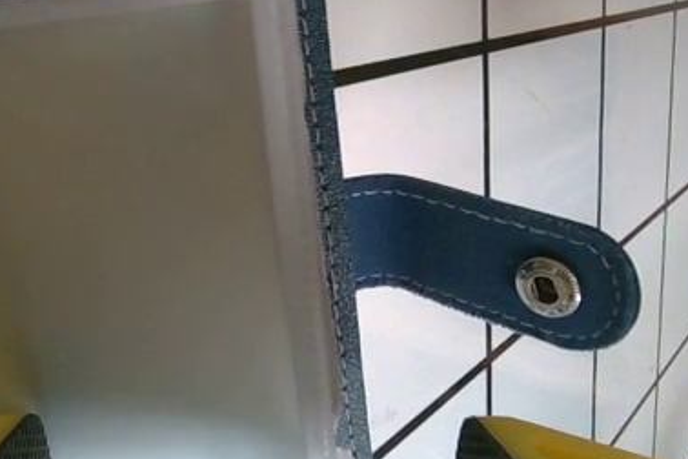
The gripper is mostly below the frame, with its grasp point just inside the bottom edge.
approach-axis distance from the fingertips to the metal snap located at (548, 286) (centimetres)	1.8
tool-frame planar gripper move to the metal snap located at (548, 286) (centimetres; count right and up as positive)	+4.3, +1.3
